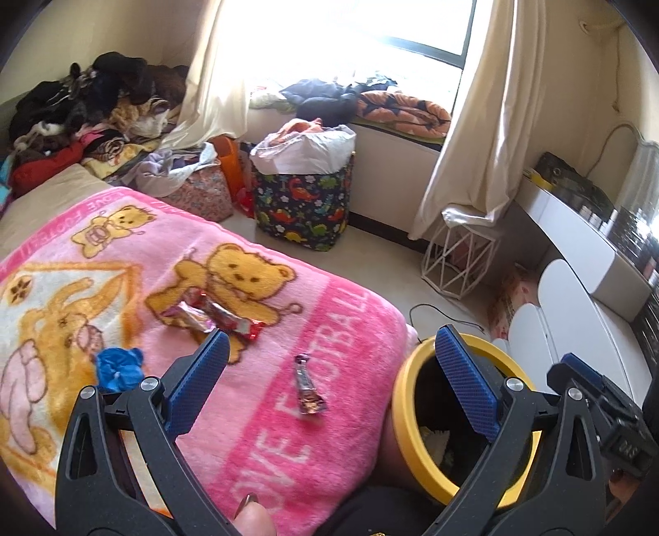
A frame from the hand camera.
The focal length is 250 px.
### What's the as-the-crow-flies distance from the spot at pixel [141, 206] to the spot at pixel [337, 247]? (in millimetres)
1055 millimetres

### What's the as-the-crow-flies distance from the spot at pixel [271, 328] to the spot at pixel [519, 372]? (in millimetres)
400 millimetres

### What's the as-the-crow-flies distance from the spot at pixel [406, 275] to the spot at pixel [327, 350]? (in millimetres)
1106 millimetres

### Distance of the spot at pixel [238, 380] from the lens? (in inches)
10.0 inches

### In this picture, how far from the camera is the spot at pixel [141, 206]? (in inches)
20.1 inches

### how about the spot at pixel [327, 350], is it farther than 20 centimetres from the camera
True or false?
true

